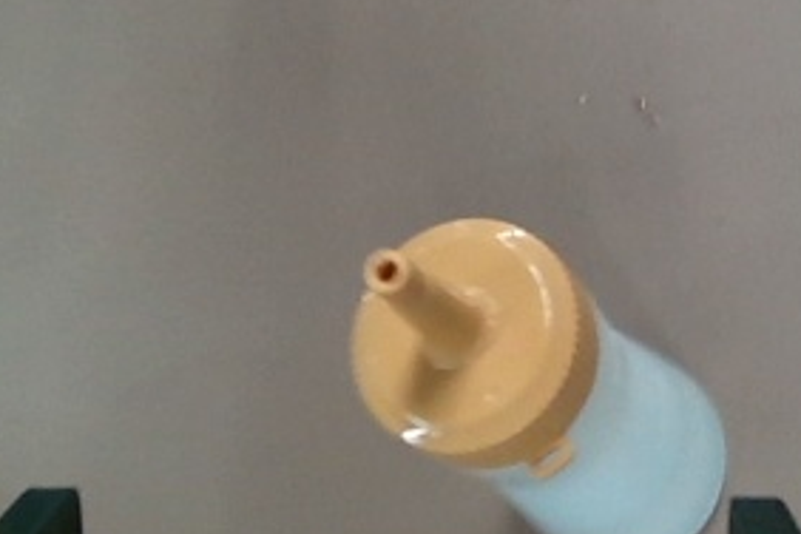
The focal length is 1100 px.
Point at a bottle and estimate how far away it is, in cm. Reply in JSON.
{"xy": [489, 362], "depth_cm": 22.8}
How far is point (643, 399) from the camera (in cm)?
28.7
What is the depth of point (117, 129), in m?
0.51
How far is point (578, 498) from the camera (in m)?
0.28
